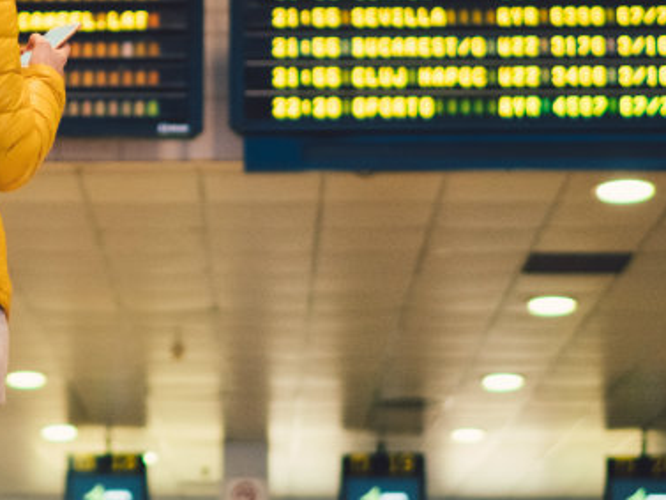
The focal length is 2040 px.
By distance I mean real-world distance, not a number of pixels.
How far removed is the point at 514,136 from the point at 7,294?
12.3ft

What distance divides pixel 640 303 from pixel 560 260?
1125mm

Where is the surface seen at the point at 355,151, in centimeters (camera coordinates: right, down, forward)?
(7, -32, 661)

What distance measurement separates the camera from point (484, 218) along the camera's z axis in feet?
27.4

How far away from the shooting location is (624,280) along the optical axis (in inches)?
378

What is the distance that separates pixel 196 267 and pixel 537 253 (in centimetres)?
155

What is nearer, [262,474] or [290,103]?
[290,103]

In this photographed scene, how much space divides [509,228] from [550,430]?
6.75 meters

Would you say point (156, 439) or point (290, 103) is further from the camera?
point (156, 439)

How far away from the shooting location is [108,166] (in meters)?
7.27

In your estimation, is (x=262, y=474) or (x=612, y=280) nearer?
(x=612, y=280)

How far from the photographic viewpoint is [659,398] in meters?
13.4

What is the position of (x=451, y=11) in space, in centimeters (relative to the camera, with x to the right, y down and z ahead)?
(38, -78, 663)

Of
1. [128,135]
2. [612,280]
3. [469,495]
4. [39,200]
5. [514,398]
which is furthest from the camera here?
[469,495]

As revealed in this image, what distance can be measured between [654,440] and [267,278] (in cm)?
660

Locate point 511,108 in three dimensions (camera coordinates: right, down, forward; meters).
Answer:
(0.57, -0.46, 6.60)

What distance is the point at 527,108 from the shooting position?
6603 mm

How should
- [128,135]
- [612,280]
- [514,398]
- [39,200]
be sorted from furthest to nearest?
[514,398], [612,280], [39,200], [128,135]

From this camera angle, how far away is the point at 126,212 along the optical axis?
819 cm

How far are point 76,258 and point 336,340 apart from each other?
2.41m

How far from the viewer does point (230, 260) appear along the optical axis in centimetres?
916

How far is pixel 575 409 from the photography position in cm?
1401

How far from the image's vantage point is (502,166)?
6.67 metres
